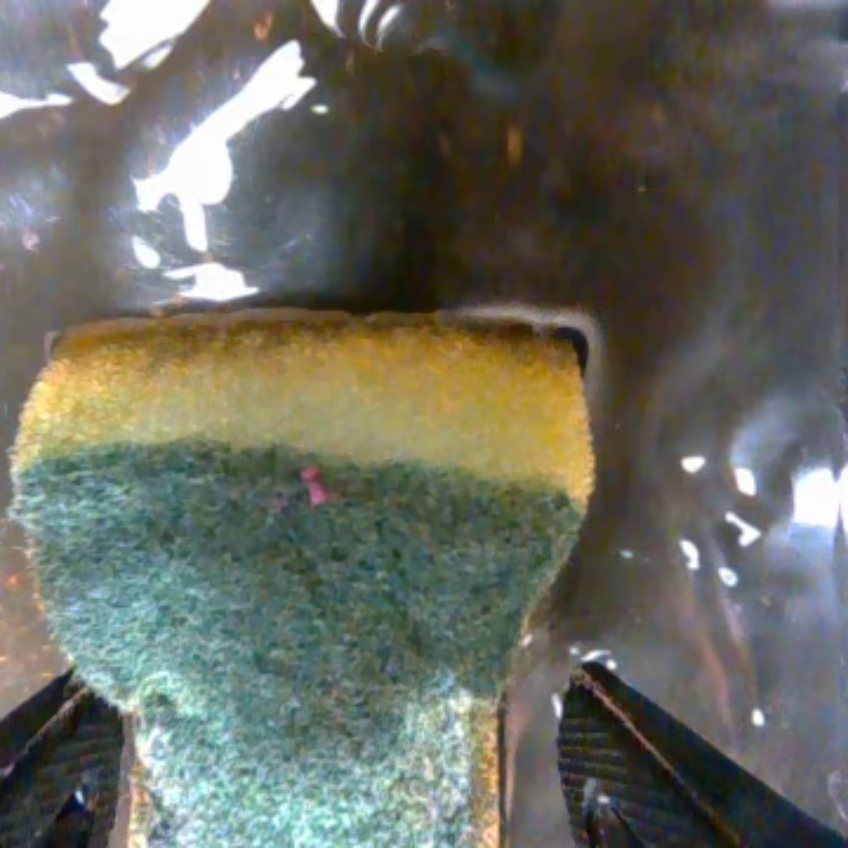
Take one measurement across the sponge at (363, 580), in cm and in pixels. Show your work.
Actual span ~ 4.8 cm
Endpoints: (38, 580), (550, 580)
Span in pixels = 550 - 38 = 512 px
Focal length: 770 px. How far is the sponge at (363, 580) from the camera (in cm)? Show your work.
Depth = focal length * actual span / span in pixels = 770 * 4.8 / 512 = 7.2 cm
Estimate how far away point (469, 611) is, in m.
0.071
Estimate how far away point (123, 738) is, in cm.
9.1
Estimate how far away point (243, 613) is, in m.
0.072
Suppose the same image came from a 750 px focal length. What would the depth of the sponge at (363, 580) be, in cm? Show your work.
Depth = focal length * actual span / span in pixels = 750 * 4.8 / 512 = 7.0 cm
